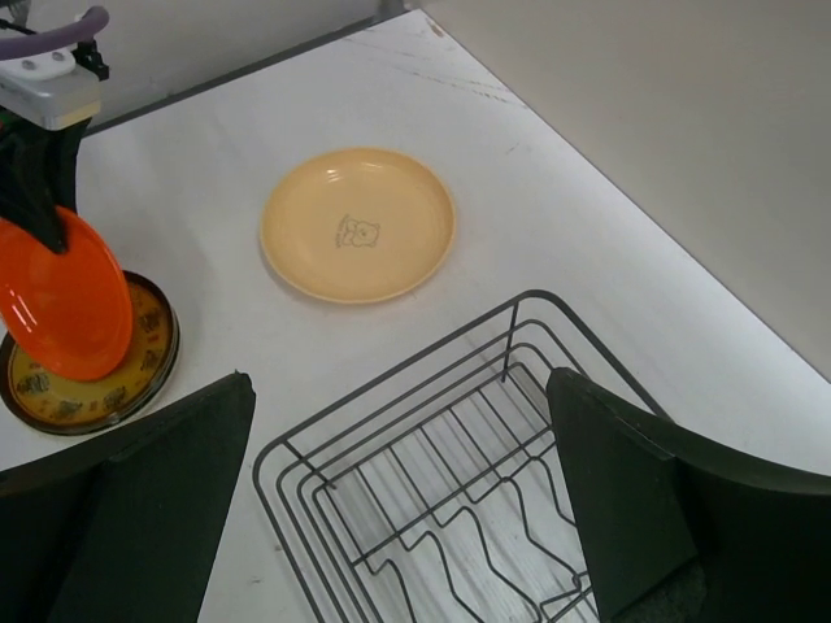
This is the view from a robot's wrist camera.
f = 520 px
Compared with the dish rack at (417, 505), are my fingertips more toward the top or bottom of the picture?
top
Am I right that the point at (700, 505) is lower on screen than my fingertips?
yes
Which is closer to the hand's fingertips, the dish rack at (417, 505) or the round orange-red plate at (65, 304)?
the dish rack
